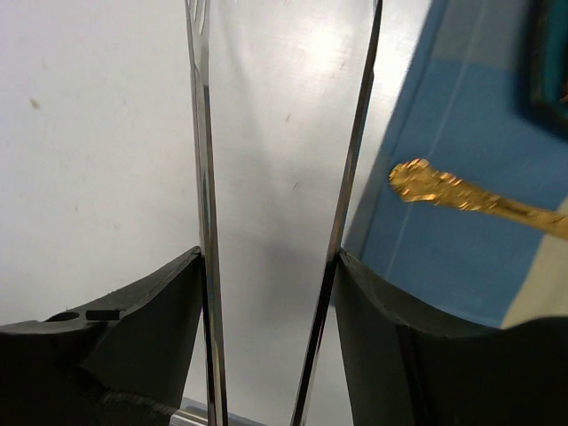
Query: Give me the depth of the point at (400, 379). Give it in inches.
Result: 2.5 in
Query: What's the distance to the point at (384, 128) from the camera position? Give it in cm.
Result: 21.7 cm
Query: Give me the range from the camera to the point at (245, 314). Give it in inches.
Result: 10.5 in
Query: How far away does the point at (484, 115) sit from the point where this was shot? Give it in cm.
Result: 20.5 cm
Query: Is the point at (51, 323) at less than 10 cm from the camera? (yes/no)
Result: yes
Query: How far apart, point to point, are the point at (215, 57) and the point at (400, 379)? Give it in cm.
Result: 21.7 cm
